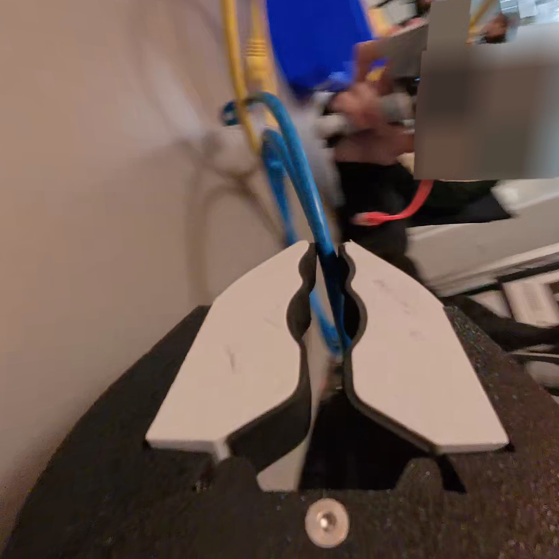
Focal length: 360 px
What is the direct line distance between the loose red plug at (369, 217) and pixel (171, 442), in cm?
33.1

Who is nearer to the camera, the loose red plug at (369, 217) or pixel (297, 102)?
loose red plug at (369, 217)

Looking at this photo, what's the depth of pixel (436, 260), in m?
3.977

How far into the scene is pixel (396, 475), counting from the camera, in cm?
27.9

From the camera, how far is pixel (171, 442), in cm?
6.6

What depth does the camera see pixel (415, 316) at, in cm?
8.6

